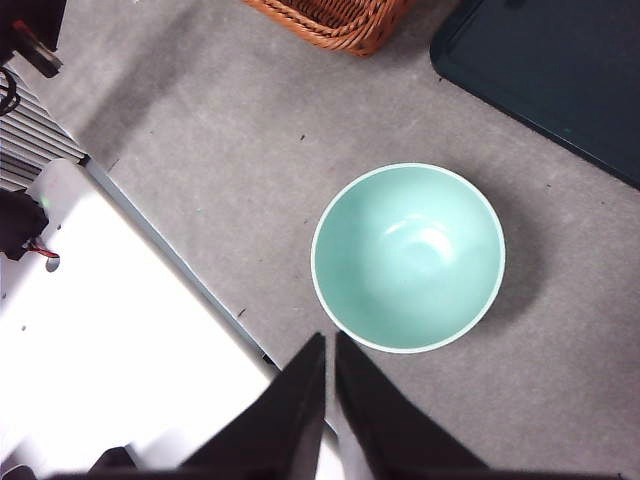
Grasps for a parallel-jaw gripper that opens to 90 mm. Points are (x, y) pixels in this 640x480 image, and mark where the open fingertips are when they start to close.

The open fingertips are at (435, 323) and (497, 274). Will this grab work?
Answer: No

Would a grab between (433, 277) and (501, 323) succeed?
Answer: Yes

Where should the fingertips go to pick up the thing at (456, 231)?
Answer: [[435, 243], [492, 193]]

